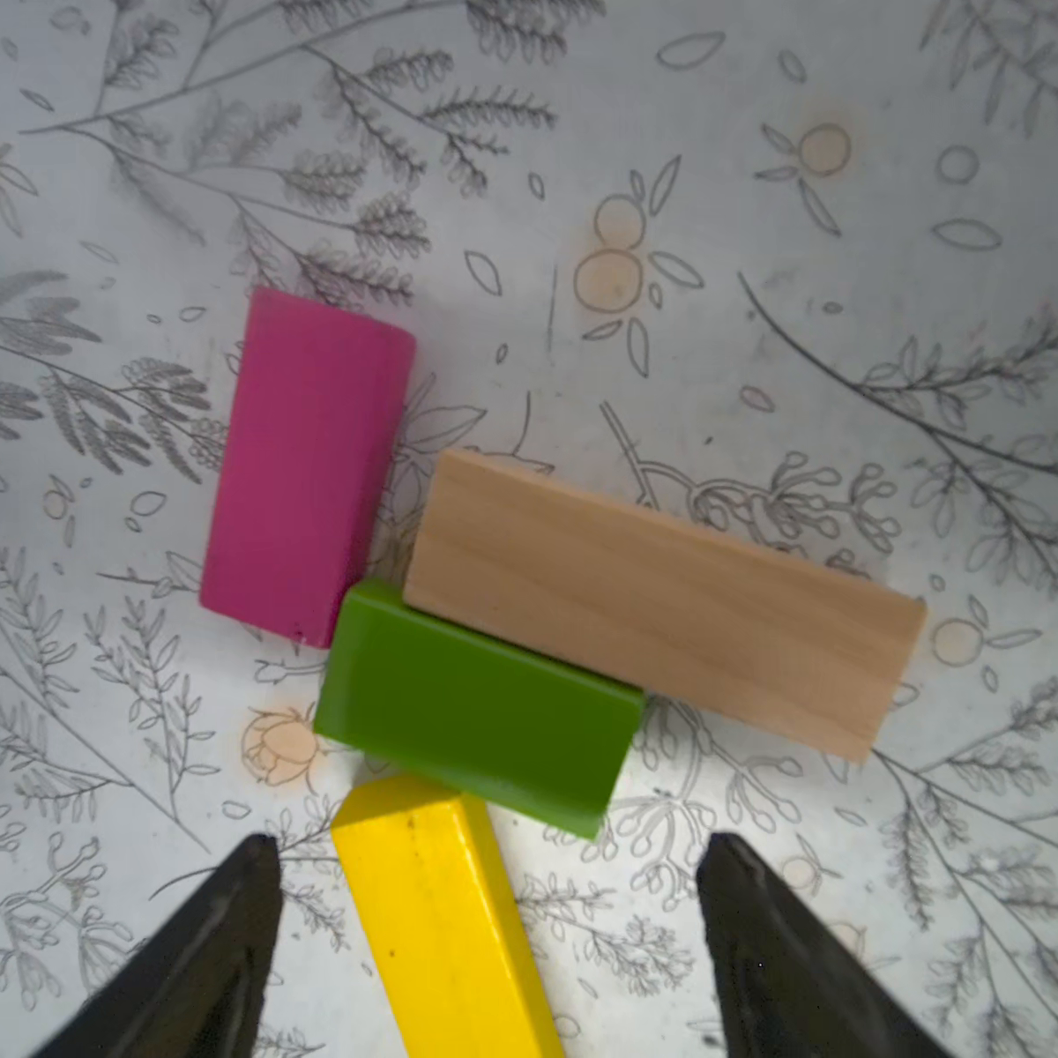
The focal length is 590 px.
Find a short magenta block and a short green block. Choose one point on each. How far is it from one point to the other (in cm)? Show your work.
Short magenta block: at (308, 471), depth ≈ 11.3 cm
Short green block: at (476, 711), depth ≈ 11.6 cm
Offset in the image plane ≈ 5.4 cm
Depth offset = 11.6 - 11.3 = 0.3 cm
Straight-line distance = √(offset in the image plane² + depth offset²) = √(5.4² + 0.3²) = 5.4 cm
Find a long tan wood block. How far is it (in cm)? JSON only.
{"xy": [661, 603], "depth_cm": 10.8}
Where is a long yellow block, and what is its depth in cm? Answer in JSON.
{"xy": [444, 915], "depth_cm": 12.3}
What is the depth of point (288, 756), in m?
0.14
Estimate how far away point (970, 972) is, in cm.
12.4
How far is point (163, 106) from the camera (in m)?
0.12
